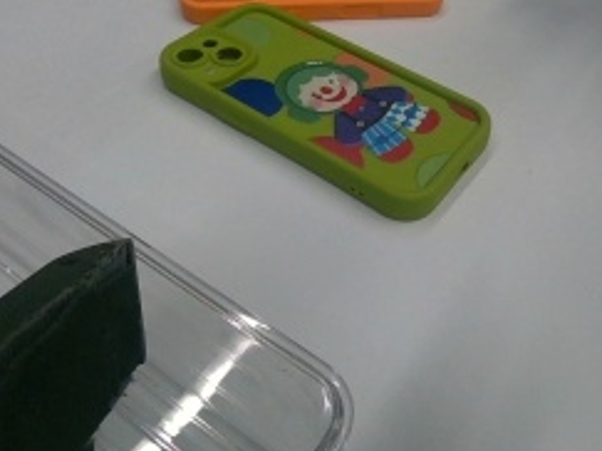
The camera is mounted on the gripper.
Q: In this picture, how far from the camera is the point at (281, 315)? Roughly is fine.
A: 7 inches
Q: In this picture, how far from the camera is the point at (348, 261)? Roughly is fine.
A: 8 inches
Q: In this picture, how far from the camera is the point at (194, 53)? Roughly is fine.
A: 10 inches
Q: In this picture, how far from the camera is the point at (365, 60)? Roughly is fine.
A: 10 inches
Q: In this picture, how far from the camera is the point at (169, 338)? Roughly is fine.
A: 7 inches
